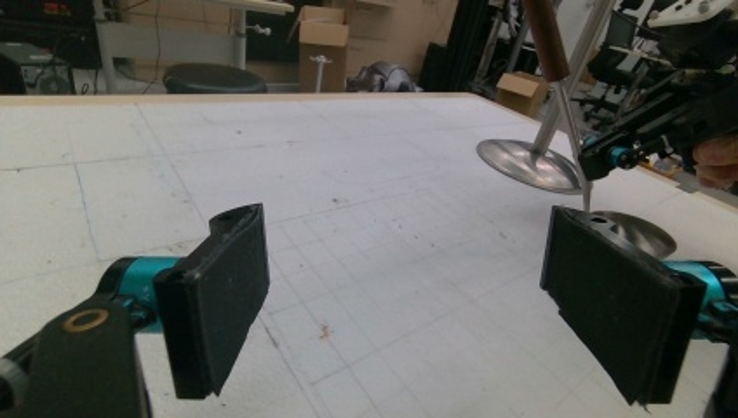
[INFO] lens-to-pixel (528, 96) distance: 2767mm
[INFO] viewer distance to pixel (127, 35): 1658mm
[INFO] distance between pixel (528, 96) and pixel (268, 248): 2927mm
